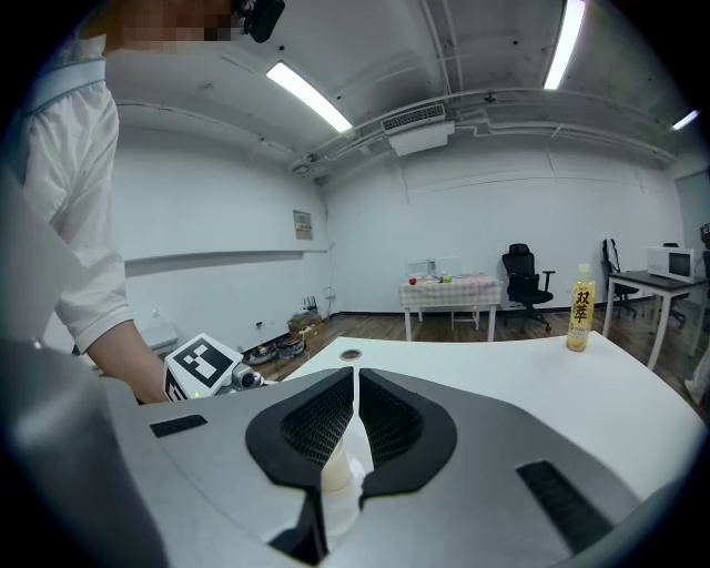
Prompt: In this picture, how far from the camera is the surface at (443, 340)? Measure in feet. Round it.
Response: 6 ft

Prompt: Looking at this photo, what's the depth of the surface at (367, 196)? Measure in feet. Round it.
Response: 10 ft

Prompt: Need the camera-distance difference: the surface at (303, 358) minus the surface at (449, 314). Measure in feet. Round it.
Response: -2 ft

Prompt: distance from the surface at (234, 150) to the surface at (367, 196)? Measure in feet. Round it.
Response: 8 ft

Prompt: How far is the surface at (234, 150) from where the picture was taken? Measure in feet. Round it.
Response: 6 ft

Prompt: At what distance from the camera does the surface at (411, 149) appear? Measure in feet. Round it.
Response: 7 ft

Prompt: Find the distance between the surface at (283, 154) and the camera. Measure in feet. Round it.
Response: 7 ft

